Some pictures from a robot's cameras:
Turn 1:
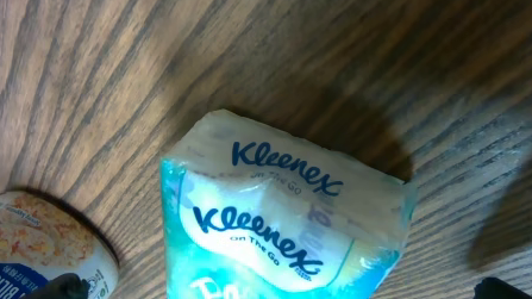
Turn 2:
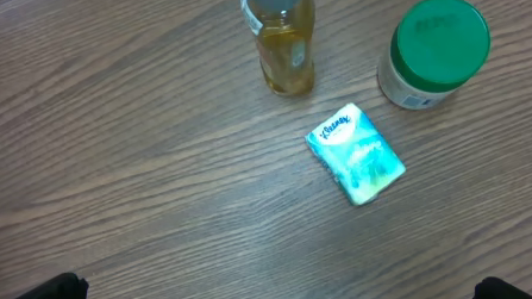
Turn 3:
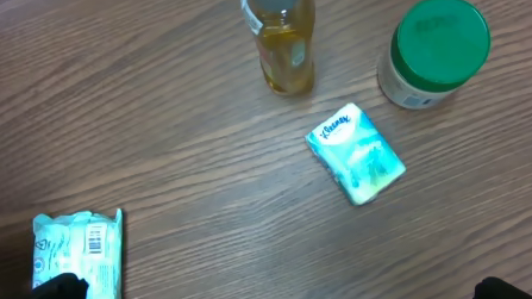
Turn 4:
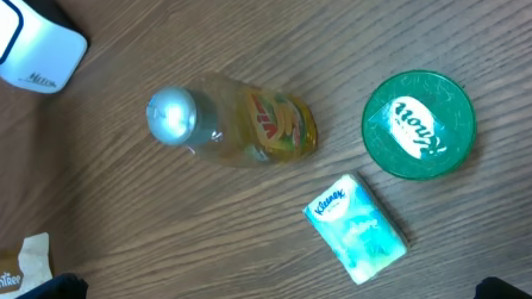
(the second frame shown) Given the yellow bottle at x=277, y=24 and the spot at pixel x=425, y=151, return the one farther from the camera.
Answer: the spot at pixel x=425, y=151
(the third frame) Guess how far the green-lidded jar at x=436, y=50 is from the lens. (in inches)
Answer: around 10.4 inches
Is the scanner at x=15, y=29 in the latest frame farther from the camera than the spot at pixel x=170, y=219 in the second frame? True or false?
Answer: true
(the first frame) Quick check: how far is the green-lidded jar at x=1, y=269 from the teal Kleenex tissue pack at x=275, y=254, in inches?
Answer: around 4.5 inches
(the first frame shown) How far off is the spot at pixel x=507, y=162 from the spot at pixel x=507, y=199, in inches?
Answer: around 0.4 inches
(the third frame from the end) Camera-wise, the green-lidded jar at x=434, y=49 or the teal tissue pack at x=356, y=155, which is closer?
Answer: the green-lidded jar
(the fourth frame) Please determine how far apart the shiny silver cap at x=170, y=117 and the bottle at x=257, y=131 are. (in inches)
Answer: around 2.4 inches
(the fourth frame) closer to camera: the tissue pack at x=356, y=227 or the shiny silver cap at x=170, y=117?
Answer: the shiny silver cap
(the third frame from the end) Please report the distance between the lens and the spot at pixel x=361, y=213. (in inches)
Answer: around 13.3 inches
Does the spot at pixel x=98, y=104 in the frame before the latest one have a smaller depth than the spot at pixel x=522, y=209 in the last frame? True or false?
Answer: false
